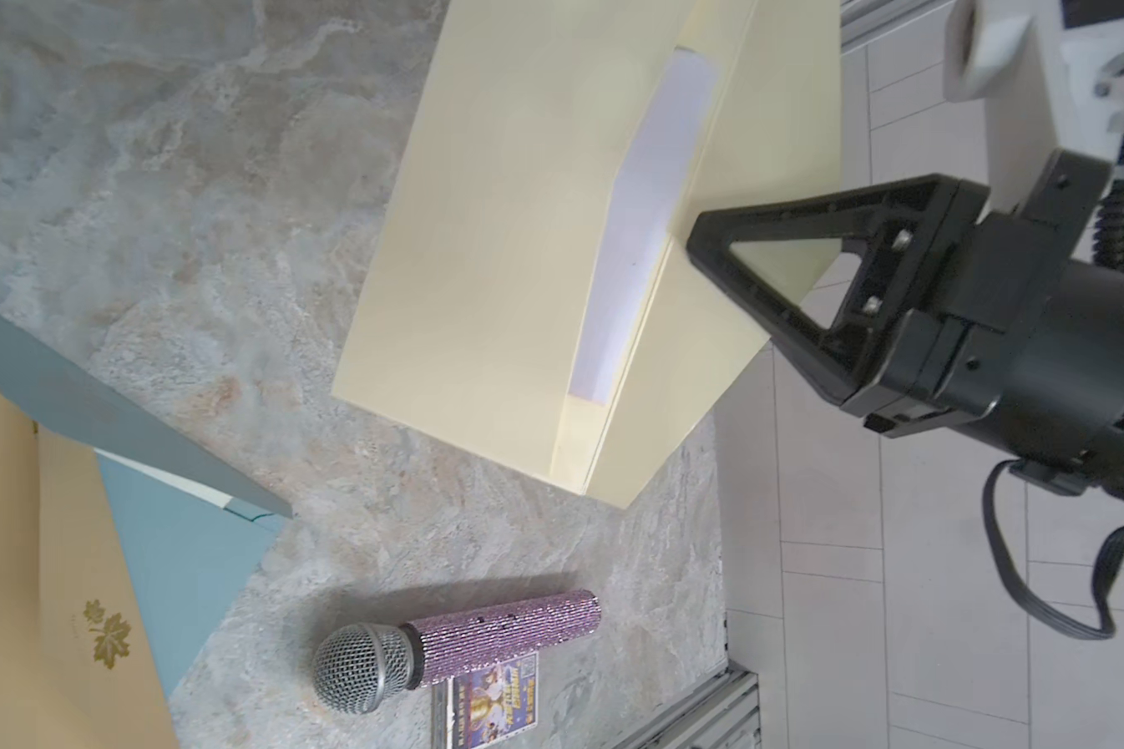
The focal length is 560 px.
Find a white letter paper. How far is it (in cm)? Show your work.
Position in the image: (642, 225)
Endpoints: (607, 215), (667, 235)
Span in pixels = sqrt((667 - 607)**2 + (235 - 215)**2) = 63 px
Real span ~ 2.5 cm
Distance = focal length * real span / span in pixels = 560 * 2.5 / 63 = 22.2 cm
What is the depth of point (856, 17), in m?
0.587
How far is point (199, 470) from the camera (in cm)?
29.3
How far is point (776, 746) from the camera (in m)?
0.760
